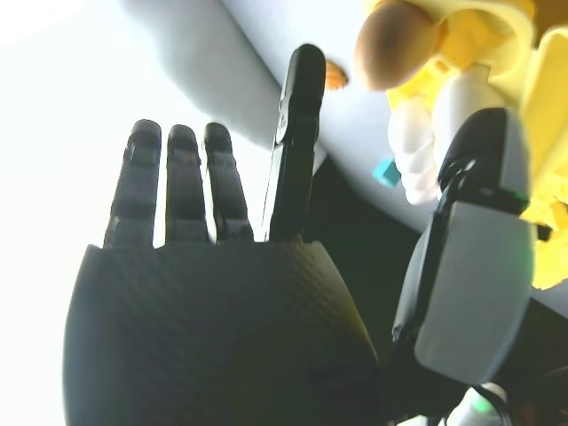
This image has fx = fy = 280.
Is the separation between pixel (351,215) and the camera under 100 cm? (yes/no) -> Yes
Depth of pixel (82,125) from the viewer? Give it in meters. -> 0.342 m
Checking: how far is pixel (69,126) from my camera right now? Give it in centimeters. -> 33.5 cm
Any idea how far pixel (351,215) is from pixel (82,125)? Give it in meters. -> 0.651 m
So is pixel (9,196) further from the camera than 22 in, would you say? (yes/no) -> No
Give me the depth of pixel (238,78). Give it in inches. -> 16.5 in
